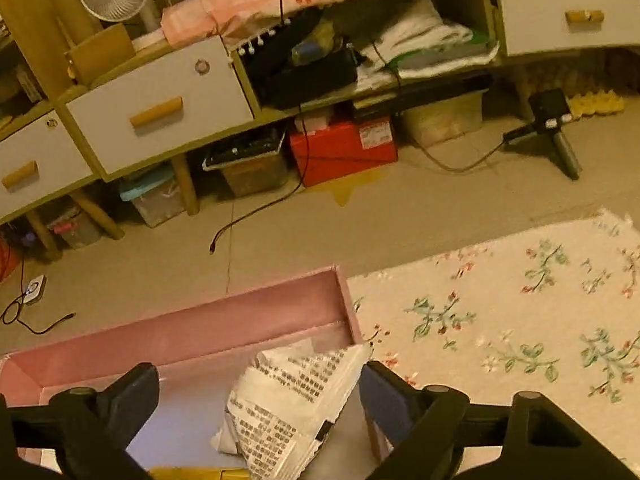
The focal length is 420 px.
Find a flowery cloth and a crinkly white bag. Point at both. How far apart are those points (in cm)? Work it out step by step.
Flowery cloth: at (545, 328), depth ≈ 20.3 cm
Crinkly white bag: at (291, 412), depth ≈ 17.0 cm
Gap in the image plane ≈ 15.6 cm
Depth gap = 20.3 - 17.0 = 3.3 cm
Distance = √(gap in the image plane² + depth gap²) = √(15.6² + 3.3²) = 15.9 cm
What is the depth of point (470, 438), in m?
0.077
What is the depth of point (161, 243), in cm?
102.7
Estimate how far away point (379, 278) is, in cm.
27.7
